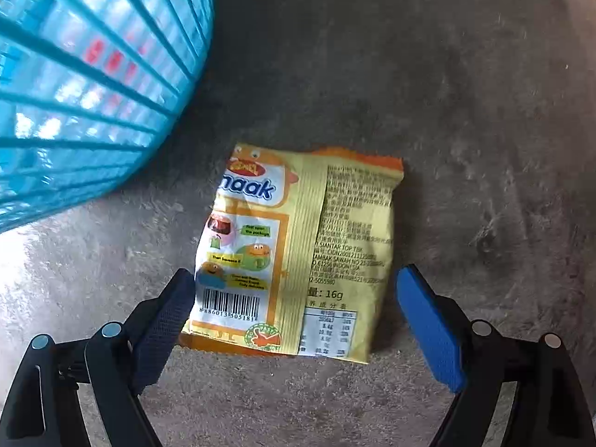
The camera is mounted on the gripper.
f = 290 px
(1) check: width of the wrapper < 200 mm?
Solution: yep
